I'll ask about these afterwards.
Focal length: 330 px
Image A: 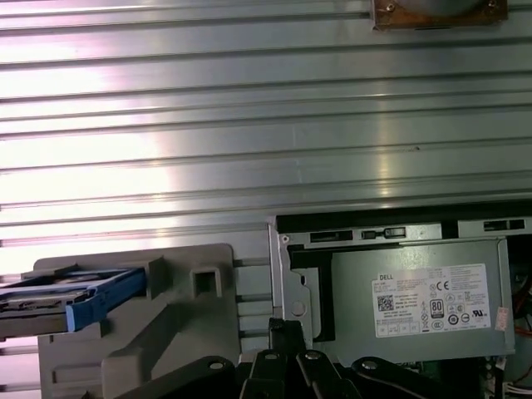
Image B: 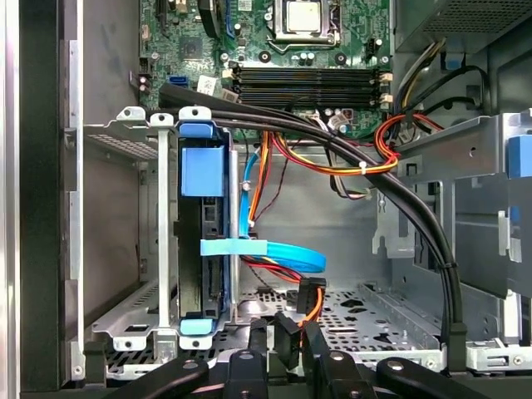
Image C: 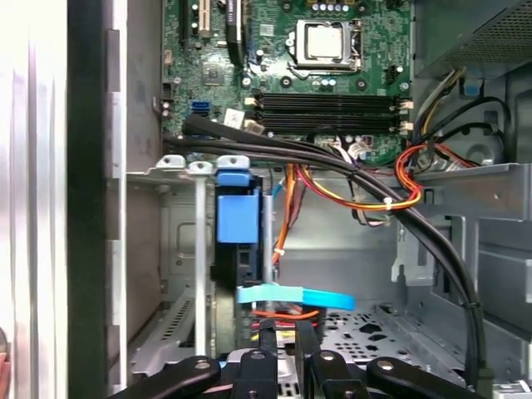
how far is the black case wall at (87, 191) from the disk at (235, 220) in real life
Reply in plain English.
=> That's roughly 75 millimeters.
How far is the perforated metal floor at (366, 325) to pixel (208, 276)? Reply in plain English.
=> I'd say 185 millimeters.
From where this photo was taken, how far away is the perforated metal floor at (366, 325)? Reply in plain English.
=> Approximately 303 millimeters.
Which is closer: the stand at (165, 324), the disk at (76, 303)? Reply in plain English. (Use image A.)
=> The disk is closest.
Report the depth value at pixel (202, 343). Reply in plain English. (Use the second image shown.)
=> Close to 175 millimeters.
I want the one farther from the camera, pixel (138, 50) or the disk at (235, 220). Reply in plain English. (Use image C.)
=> Pixel (138, 50).
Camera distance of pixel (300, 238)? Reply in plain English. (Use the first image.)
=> Close to 204 millimeters.
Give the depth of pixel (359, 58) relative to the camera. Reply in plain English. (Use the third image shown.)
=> I'd say 323 millimeters.
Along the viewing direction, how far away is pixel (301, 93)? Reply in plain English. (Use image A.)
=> Estimated at 377 millimeters.
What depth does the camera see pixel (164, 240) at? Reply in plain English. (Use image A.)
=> I'd estimate 368 millimeters.
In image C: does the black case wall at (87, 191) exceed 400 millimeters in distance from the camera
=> no
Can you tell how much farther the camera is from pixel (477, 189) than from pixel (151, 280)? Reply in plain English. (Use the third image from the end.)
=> Looks like 52 millimeters.
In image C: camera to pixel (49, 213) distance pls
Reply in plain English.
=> Approximately 329 millimeters.
